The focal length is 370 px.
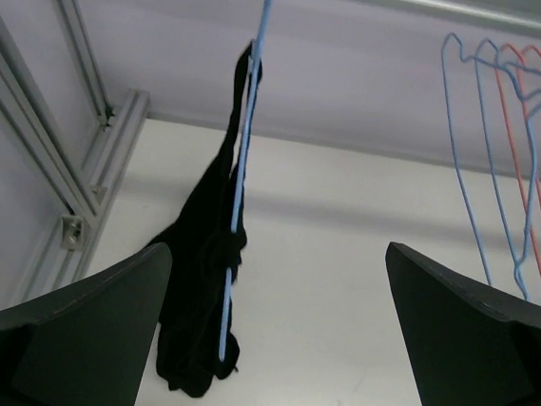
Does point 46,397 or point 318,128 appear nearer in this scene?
point 46,397

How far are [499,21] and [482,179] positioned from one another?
0.651 m

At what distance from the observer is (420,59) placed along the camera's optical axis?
25.74 inches

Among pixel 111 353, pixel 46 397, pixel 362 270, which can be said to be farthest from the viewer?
pixel 362 270

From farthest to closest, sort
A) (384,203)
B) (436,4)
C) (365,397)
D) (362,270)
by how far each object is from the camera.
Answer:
(384,203), (362,270), (365,397), (436,4)

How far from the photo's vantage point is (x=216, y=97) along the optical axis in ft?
2.519

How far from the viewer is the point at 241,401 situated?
1.764 feet

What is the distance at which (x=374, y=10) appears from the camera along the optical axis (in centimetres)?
58.6

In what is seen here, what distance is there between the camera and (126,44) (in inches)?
26.86

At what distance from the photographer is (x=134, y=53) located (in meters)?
0.696

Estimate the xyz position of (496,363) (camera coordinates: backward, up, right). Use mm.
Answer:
(-73, -32, 46)

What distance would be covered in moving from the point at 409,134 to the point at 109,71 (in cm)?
63.1

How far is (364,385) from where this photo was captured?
571 millimetres

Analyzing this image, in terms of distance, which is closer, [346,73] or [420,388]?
[420,388]

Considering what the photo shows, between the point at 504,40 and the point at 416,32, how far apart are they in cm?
14.8

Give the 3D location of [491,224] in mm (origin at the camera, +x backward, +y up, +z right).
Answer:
(-770, -46, 467)

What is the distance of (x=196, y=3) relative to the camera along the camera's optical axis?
0.605 m

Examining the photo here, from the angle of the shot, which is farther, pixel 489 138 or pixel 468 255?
pixel 489 138

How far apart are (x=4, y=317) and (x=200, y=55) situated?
68.2cm

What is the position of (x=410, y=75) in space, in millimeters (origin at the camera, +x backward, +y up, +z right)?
(-684, 236, 260)

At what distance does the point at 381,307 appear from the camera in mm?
641

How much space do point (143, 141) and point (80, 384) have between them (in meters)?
0.727

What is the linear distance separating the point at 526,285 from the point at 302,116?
0.558 m
